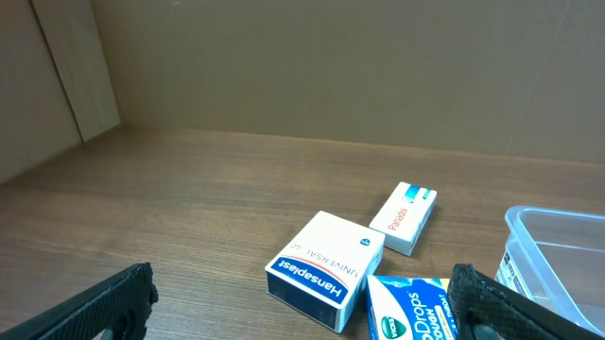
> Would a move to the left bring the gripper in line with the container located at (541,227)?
No
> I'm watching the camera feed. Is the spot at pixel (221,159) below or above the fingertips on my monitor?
In the frame, the spot at pixel (221,159) is above the fingertips.
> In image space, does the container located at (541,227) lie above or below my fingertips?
The container located at (541,227) appears above the fingertips in the image.
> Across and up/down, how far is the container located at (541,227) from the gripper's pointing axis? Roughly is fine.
Go 21 cm right and 9 cm down.
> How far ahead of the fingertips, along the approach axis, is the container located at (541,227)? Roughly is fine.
I'd say 14 cm.
